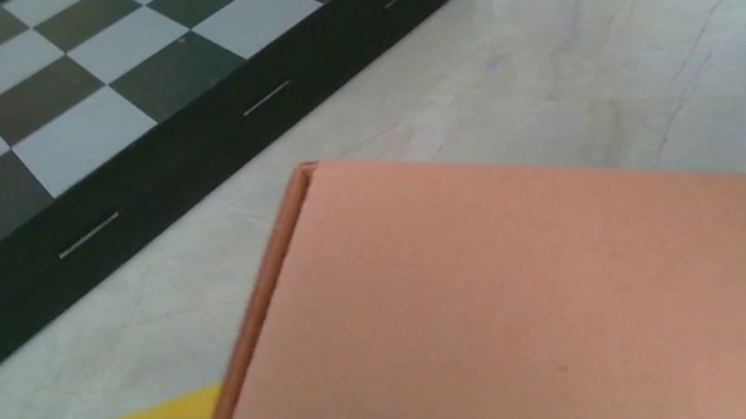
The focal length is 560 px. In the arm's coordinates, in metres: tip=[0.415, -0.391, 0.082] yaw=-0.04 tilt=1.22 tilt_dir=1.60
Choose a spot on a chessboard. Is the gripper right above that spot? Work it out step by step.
Chessboard: pixel (151, 30)
Where the gripper would land: (387, 396)
Error right in the picture: about -0.101 m
Error up in the picture: about 0.167 m
Picture right, in the arm's axes = (cos(yaw), sin(yaw)) = (cos(-0.04), sin(-0.04)) = (0.999, -0.040)
Picture up, in the arm's axes = (-sin(yaw), cos(yaw)) = (0.040, 0.999)
Move = error right * picture right + error up * picture up = -0.101 * (0.999, -0.040) + 0.167 * (0.040, 0.999) = (-0.094, 0.171) m
New position = tip + move = (0.415, -0.391) + (-0.094, 0.171) = (0.321, -0.220) m
Distance to move = sqrt((-0.094)^2 + 0.171^2) = 0.195 m
Lined up (within 0.02 m)? 0.195 >= 0.02, so no
